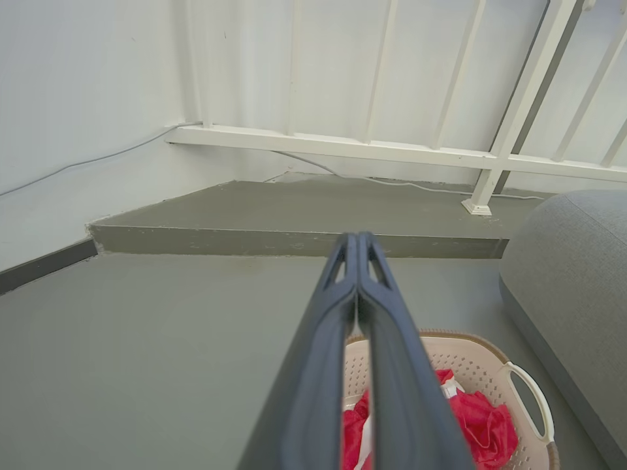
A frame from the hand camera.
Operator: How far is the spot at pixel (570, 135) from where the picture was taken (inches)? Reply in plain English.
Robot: Estimated at 32.0 in.
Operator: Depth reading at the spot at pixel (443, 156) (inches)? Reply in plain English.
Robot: Roughly 31.9 in from the viewpoint.
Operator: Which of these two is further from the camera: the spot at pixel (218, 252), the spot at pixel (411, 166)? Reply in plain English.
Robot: The spot at pixel (411, 166) is further away.
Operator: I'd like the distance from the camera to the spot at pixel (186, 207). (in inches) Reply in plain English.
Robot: That's 31.9 in.
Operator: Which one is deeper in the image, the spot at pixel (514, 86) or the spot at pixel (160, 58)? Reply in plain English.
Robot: The spot at pixel (514, 86) is further away.
